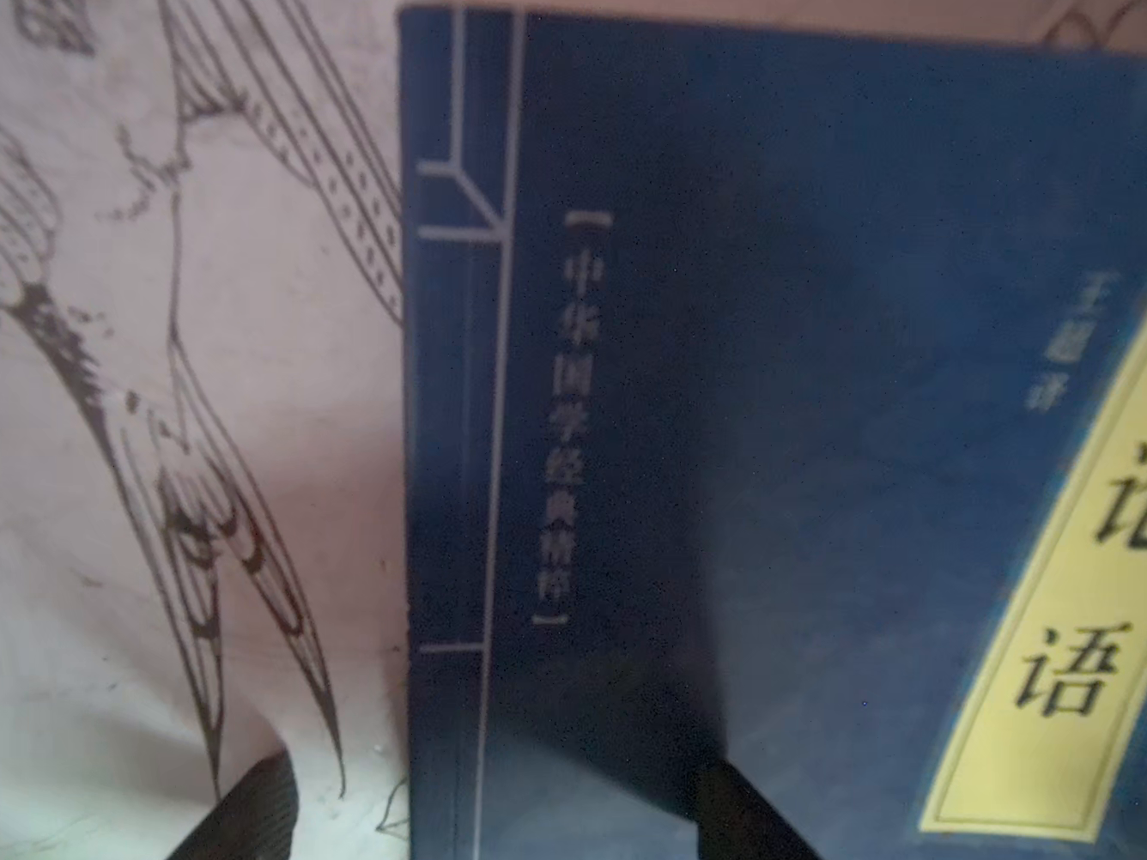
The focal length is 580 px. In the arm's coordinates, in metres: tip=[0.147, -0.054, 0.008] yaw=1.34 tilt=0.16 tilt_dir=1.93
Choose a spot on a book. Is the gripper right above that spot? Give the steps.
Book: pixel (876, 335)
Going straight down, the gripper lands at: (486, 798)
Error right in the picture ≈ 0.044 m
Error up in the picture ≈ 0.071 m
Picture right, in the arm's axes = (cos(yaw), sin(yaw)) = (cos(1.34), sin(1.34)) = (0.229, 0.973)
Picture up, in the arm's axes = (-sin(yaw), cos(yaw)) = (-0.973, 0.229)
Move = error right · picture right + error up · picture up = 0.044 · (0.229, 0.973) + 0.071 · (-0.973, 0.229) = (-0.059, 0.059) m
Target = tip + move = (0.147, -0.054) + (-0.059, 0.059) = (0.088, 0.005) m
Distance to move = √((-0.059)² + 0.059²) = 0.083 m
Lined up (within 0.02 m)? 0.083 ≥ 0.02, so no
